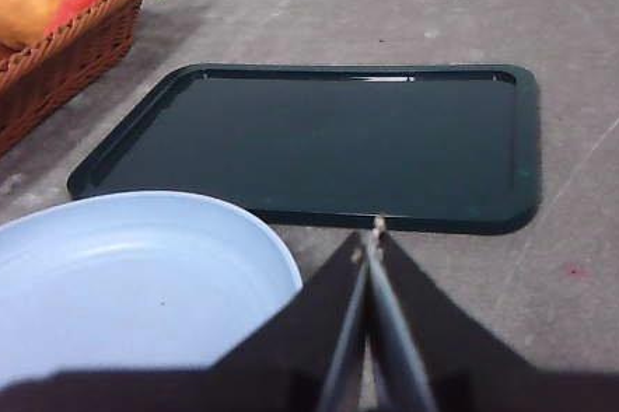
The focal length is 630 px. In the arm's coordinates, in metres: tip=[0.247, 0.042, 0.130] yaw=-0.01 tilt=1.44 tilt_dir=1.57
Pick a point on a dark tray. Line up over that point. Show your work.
Dark tray: pixel (331, 143)
Spot straight below the gripper: below the picture
Error right in the picture ≈ -0.029 m
Error up in the picture ≈ 0.227 m
Picture right, in the arm's axes = (cos(yaw), sin(yaw)) = (cos(-0.01), sin(-0.01)) = (1.000, -0.010)
Picture up, in the arm's axes = (-sin(yaw), cos(yaw)) = (0.010, 1.000)
Move = error right × picture right + error up × picture up = -0.029 × (1.000, -0.010) + 0.227 × (0.010, 1.000) = (-0.027, 0.227) m
Target = tip + move = (0.247, 0.042) + (-0.027, 0.227) = (0.220, 0.269) m
Length of the move = √((-0.027)² + 0.227²) = 0.229 m
Already lined up (within 0.02 m)? 0.229 ≥ 0.02, so no
